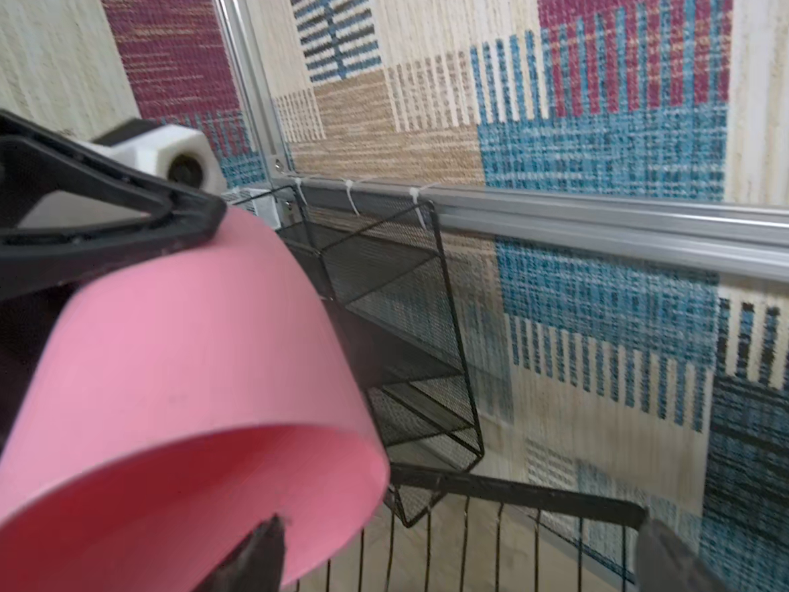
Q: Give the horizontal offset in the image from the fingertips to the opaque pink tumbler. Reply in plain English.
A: It comes to 0.052m left.
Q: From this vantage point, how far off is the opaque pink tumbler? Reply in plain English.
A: Roughly 0.087m.
